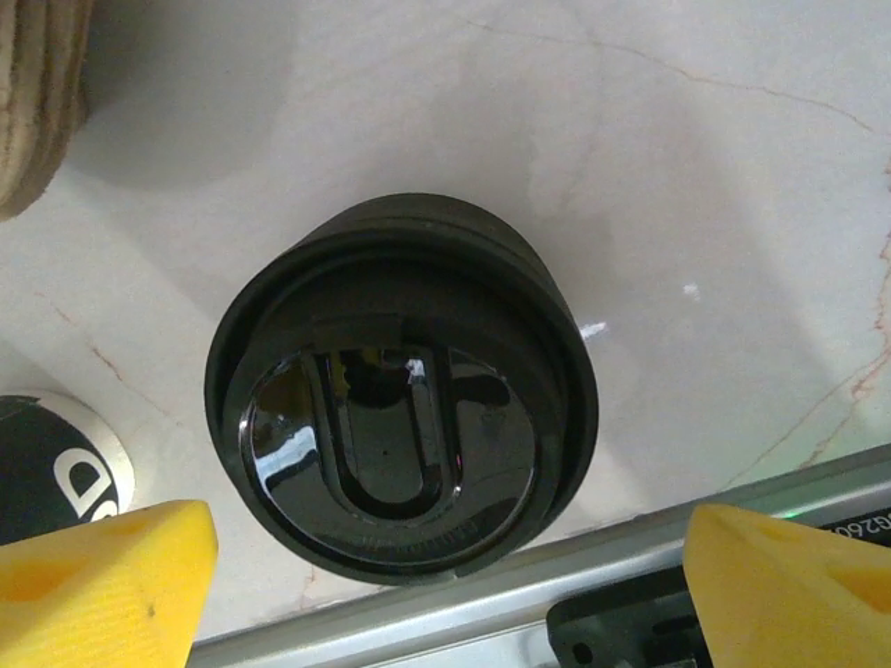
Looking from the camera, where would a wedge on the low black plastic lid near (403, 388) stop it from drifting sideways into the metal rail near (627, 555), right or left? right
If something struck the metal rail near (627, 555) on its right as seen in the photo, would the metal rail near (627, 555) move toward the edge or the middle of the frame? the middle
